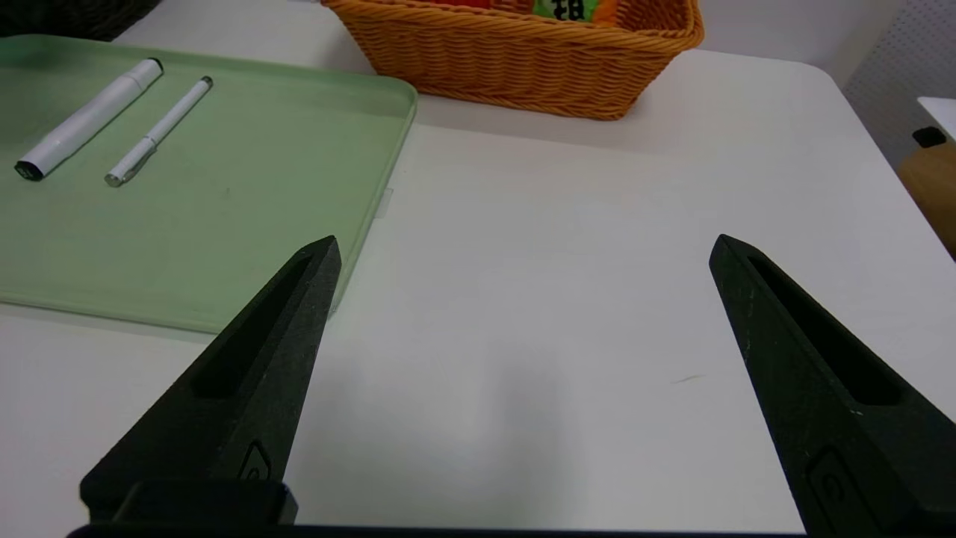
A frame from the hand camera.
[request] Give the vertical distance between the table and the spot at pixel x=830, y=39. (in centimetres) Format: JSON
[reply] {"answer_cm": 3}
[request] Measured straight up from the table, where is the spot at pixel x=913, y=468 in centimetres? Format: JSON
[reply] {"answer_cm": 16}
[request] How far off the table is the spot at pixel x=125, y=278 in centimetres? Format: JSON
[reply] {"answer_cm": 0}
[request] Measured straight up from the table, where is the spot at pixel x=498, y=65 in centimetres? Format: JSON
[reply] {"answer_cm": 4}
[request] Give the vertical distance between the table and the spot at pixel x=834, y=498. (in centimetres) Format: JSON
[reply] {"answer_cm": 15}
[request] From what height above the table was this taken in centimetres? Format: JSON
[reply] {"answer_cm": 23}
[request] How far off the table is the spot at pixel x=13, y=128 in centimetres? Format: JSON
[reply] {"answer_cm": 0}
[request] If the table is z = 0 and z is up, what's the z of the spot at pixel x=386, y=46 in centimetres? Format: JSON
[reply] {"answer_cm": 5}
